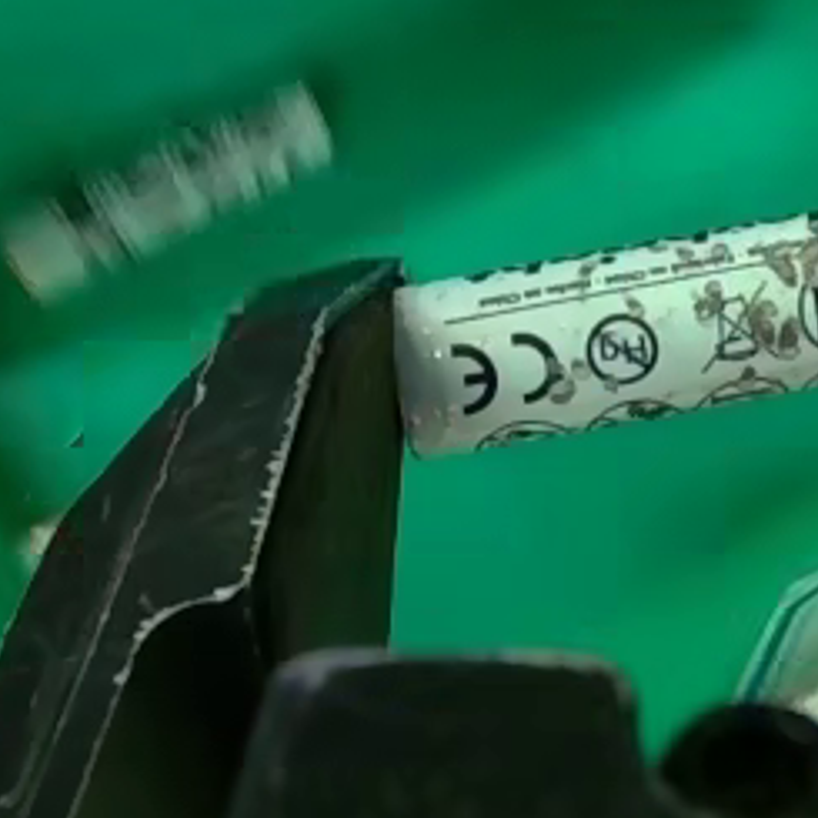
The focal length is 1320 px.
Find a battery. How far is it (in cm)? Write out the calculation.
Position in the image: (666, 328)
Edge pixels: (683, 238), (714, 405)
Size in pixels = √((714 − 683)² + (405 − 238)²) = 170 px
Actual size ≈ 1.4 cm
Depth = focal length × actual size ÷ size in pixels = 1320 × 1.4 ÷ 170 = 10.9 cm
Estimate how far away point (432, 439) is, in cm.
10.5
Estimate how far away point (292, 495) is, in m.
0.069
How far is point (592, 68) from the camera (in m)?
0.208
